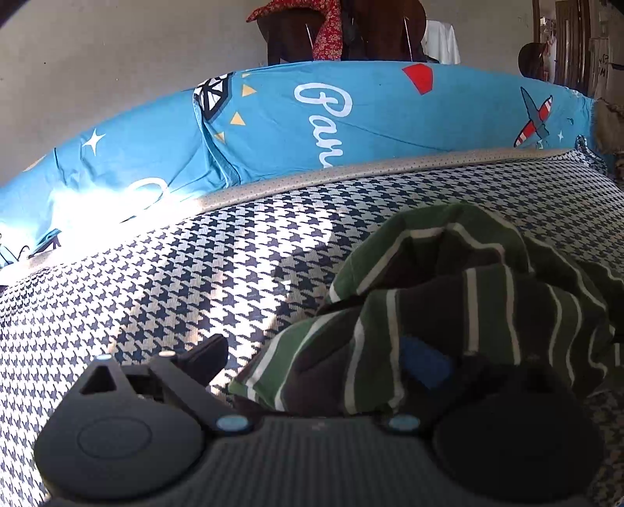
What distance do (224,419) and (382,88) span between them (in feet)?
1.484

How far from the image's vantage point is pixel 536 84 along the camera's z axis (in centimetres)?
40.0

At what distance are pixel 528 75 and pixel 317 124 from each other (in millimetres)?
1981

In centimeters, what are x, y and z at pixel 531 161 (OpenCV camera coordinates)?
(42.5, -21.1, 43.6)

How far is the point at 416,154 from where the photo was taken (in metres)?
0.422

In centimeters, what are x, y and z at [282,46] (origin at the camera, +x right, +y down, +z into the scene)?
(-16.9, -105.1, 108.4)

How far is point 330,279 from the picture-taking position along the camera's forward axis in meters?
0.267

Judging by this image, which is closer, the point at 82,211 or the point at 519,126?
the point at 82,211

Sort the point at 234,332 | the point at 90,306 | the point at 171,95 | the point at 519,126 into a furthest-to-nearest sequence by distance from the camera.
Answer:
the point at 519,126 > the point at 171,95 > the point at 90,306 > the point at 234,332

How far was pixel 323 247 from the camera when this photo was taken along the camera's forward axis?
29.5 cm

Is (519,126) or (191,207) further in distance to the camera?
(519,126)

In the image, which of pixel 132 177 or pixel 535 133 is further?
pixel 535 133

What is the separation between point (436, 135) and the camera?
415mm

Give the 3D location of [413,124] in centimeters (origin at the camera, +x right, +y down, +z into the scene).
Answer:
(15.0, -22.4, 40.2)

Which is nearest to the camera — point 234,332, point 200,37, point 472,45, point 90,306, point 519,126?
point 234,332

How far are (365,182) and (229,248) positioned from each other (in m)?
0.200

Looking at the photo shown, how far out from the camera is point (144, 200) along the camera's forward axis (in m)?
0.365

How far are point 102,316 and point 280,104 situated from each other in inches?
13.84

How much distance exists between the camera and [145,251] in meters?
0.321

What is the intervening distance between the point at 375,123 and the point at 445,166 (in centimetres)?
13.0

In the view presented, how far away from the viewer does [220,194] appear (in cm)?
37.2

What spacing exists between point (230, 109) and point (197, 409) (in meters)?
0.388

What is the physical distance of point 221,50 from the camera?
99.4 centimetres
